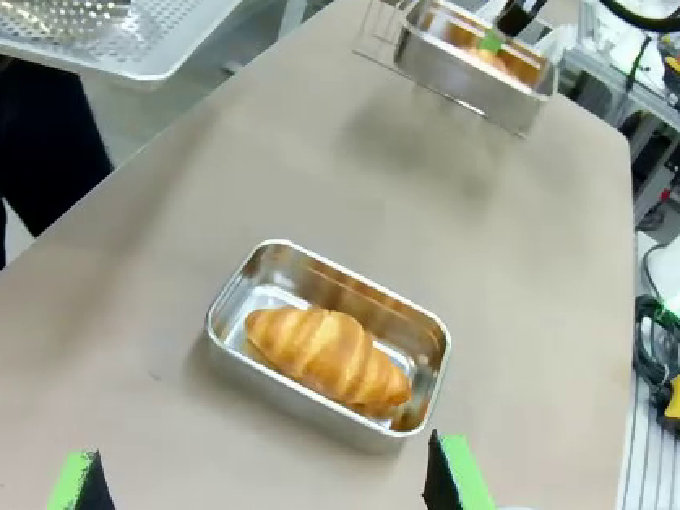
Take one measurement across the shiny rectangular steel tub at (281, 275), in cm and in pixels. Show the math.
Physical size ≈ 12.6 cm
Edges: (294, 413), (362, 278)
Size in pixels = √((362 − 294)² + (413 − 278)²) = 151 px
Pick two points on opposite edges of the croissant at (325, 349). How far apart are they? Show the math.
Physical size ≈ 14.4 cm
Edges: (255, 311), (409, 395)
Size in pixels = √((409 − 255)² + (395 − 311)²) = 175 px
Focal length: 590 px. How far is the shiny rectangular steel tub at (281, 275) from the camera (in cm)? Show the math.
Depth = focal length × physical size ÷ size in pixels = 590 × 12.6 ÷ 151 = 49.2 cm
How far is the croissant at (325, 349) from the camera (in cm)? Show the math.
Depth = focal length × physical size ÷ size in pixels = 590 × 14.4 ÷ 175 = 48.5 cm
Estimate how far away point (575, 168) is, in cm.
80.1
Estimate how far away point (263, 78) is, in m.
0.754
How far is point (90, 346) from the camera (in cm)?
46.0
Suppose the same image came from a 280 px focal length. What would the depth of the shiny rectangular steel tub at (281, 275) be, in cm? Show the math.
Depth = focal length × physical size ÷ size in pixels = 280 × 12.6 ÷ 151 = 23.4 cm
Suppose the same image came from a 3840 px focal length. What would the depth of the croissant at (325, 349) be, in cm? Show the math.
Depth = focal length × physical size ÷ size in pixels = 3840 × 14.4 ÷ 175 = 316.0 cm
